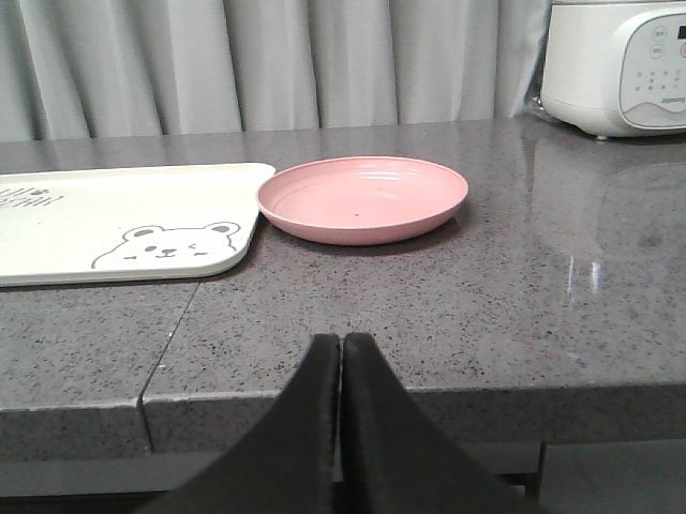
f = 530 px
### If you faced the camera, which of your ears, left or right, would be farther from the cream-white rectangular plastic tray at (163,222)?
left

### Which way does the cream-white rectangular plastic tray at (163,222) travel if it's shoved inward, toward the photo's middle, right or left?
right

